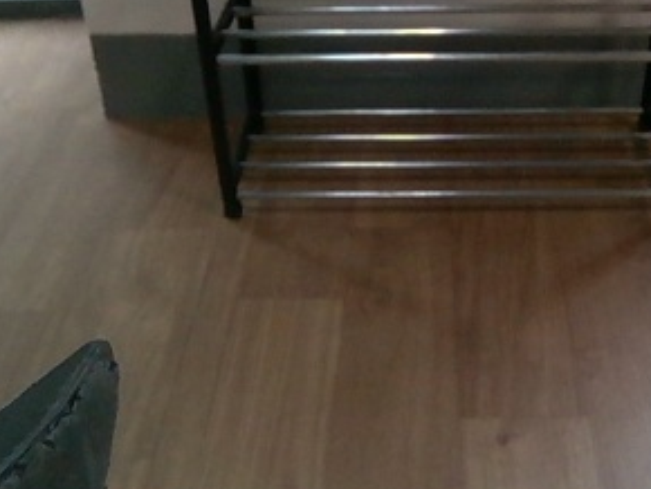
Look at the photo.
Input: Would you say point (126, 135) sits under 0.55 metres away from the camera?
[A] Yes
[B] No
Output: B
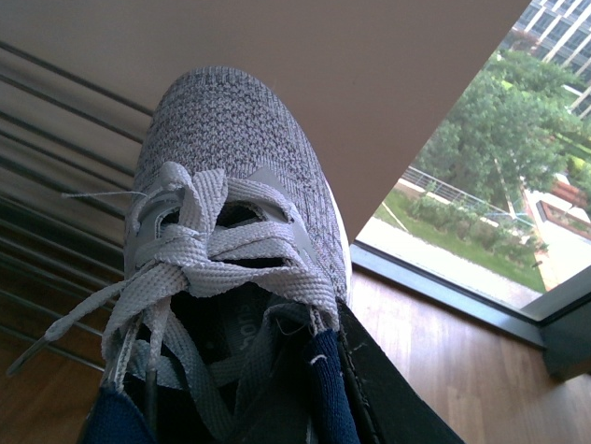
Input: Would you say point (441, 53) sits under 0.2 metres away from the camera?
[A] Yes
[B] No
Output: B
